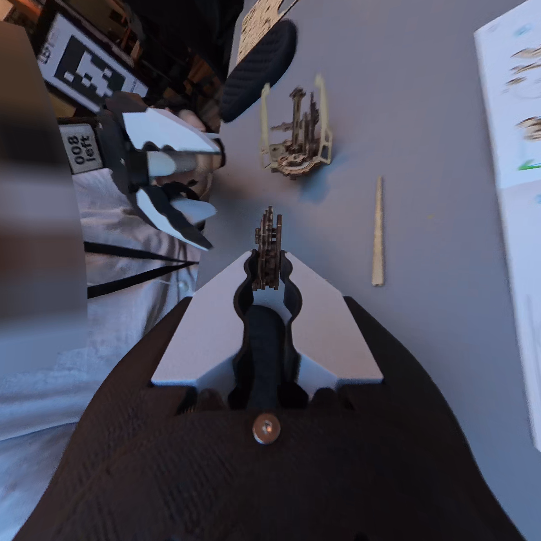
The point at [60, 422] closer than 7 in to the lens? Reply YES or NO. NO
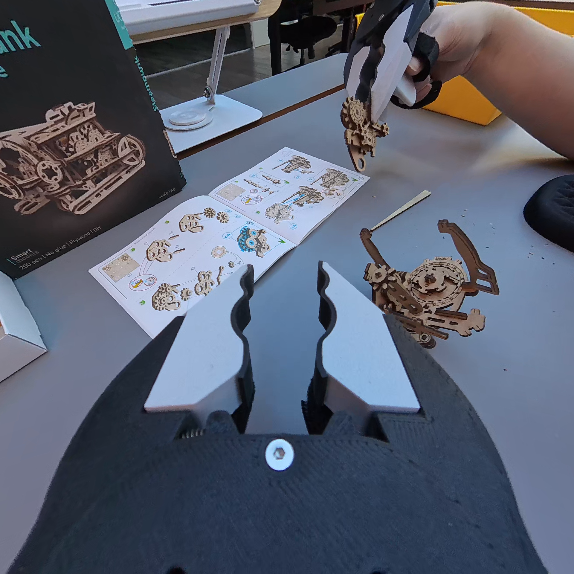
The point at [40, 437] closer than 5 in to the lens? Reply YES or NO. NO
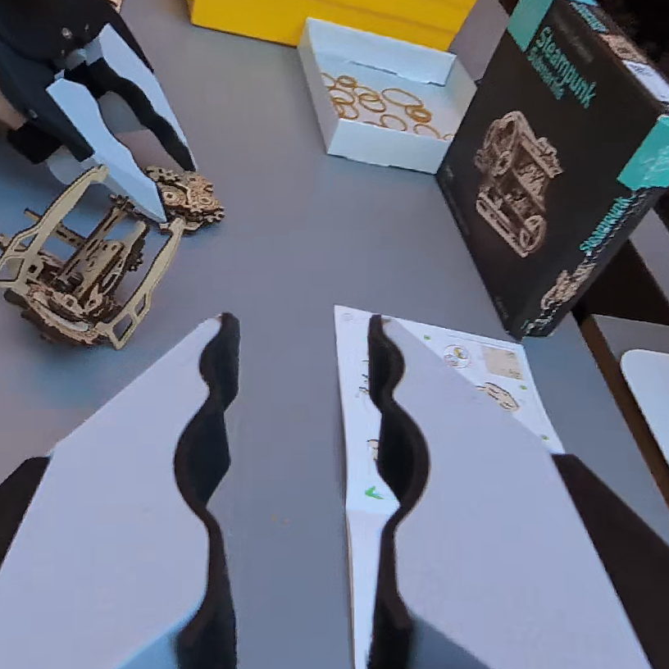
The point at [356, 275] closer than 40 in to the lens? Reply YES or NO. YES
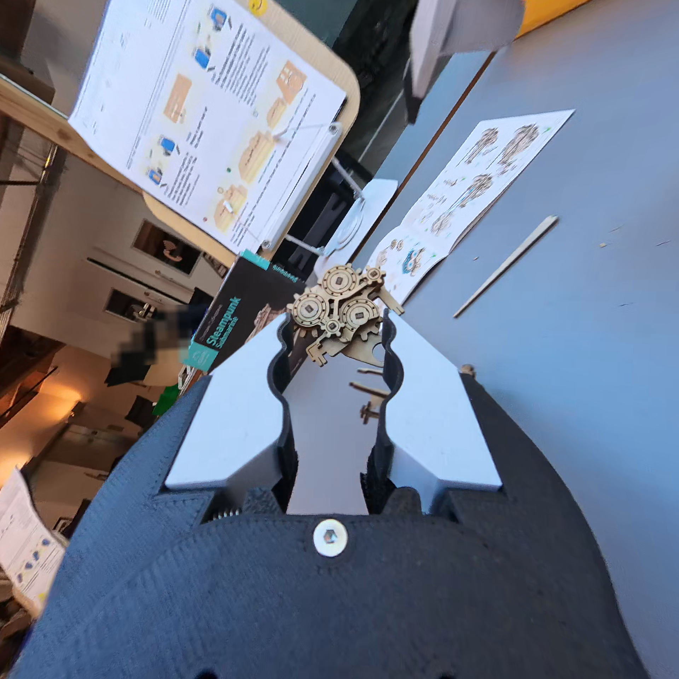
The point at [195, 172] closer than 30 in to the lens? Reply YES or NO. YES
